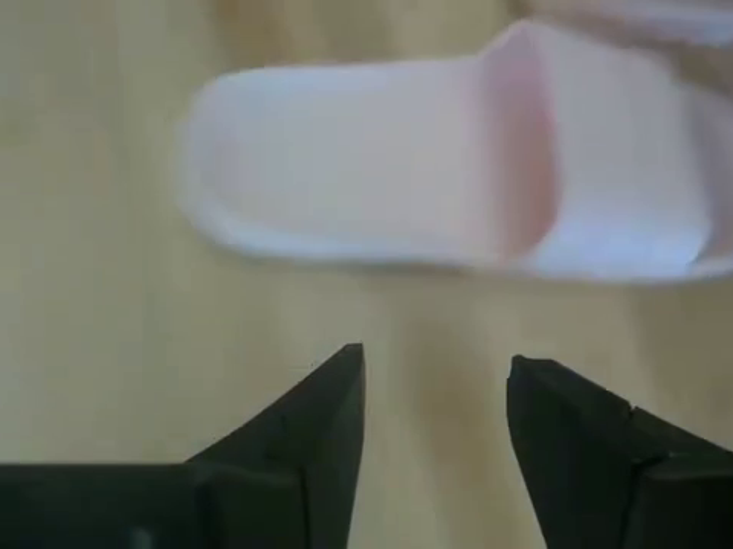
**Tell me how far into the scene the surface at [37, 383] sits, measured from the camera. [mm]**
Its depth is about 197 mm.

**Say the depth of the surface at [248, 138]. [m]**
I'd estimate 0.203 m.

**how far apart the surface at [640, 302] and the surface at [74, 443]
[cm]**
Close to 24.6 cm.

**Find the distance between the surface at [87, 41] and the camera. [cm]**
Its depth is about 22.1 cm.

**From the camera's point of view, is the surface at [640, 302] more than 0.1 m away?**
yes

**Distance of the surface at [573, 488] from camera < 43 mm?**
no

